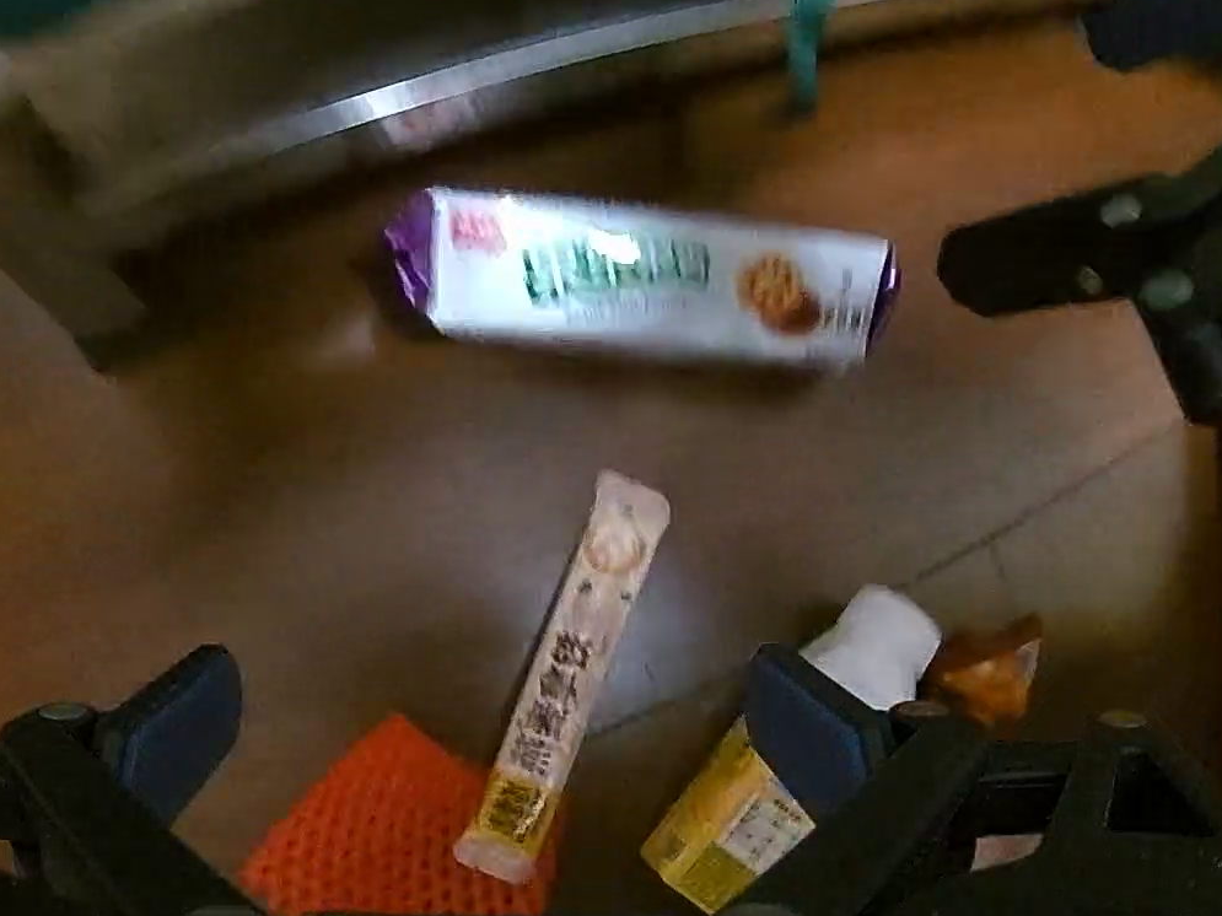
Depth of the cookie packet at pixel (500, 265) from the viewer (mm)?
about 307 mm
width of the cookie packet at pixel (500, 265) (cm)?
about 5.0 cm
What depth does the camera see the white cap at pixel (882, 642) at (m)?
about 0.303 m
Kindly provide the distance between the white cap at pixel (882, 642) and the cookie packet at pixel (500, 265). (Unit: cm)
about 18.9 cm
